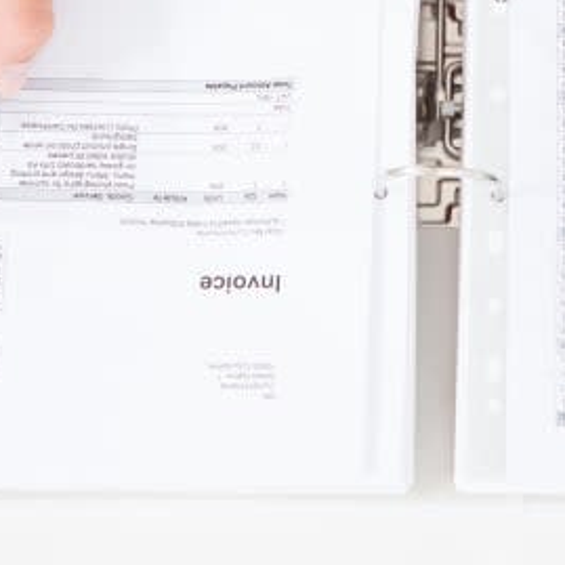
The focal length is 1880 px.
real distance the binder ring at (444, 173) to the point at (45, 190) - 152 mm
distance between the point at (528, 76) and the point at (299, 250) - 110 mm
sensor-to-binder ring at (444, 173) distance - 709 mm
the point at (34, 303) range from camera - 707 mm
